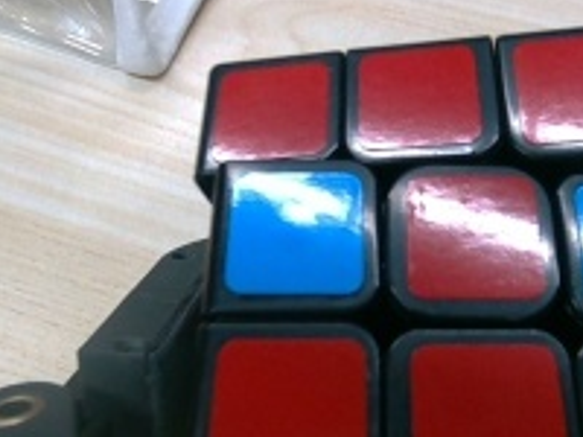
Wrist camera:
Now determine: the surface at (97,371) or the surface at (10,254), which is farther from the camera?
the surface at (10,254)
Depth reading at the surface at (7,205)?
152 millimeters
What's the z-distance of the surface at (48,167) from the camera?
156 millimeters
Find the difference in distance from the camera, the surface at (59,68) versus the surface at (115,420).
100 millimeters
